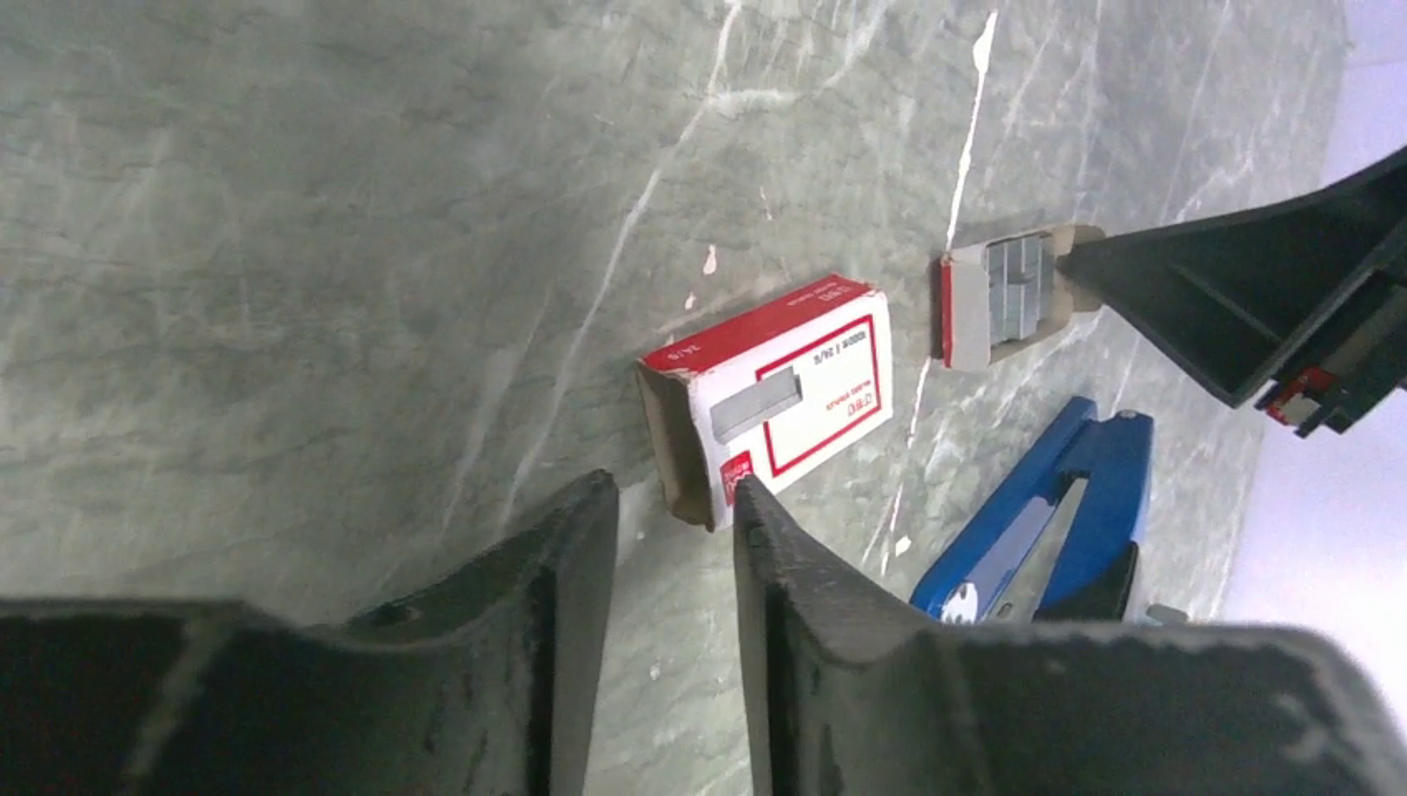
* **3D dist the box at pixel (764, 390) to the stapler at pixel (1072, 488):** 18.9 centimeters
